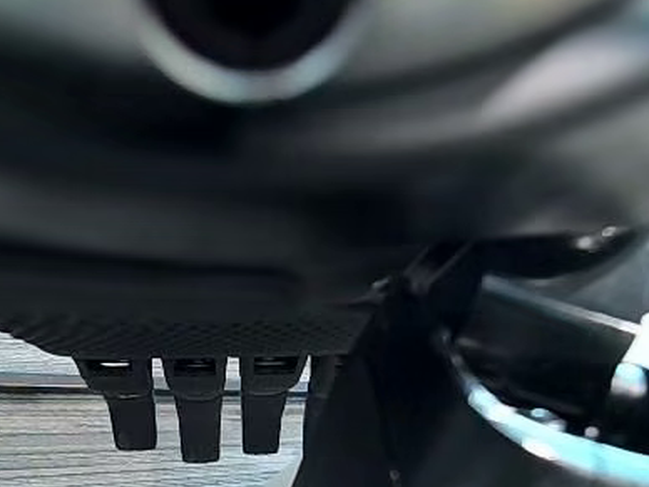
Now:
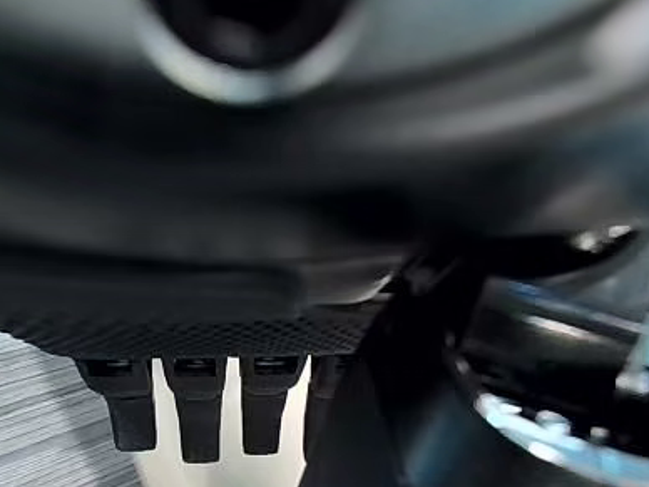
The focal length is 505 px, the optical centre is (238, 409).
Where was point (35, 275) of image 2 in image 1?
on the gripper
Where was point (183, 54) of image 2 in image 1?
moved
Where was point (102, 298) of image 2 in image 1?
on the gripper
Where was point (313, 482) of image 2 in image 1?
on the gripper
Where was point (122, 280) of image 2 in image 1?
on the gripper
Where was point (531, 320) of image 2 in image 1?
moved
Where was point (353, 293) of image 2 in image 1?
on the gripper
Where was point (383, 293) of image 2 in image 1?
on the gripper
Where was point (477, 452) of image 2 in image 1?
on the gripper
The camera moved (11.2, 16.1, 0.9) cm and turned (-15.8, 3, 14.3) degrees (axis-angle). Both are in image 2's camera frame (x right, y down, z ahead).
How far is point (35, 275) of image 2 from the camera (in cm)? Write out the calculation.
In image 1: it moves with the camera, so can't triangulate
Estimated depth ≈ 6.5 cm
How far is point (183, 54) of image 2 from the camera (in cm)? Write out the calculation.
In image 1: it moved, so can't triangulate
Estimated depth ≈ 4.6 cm
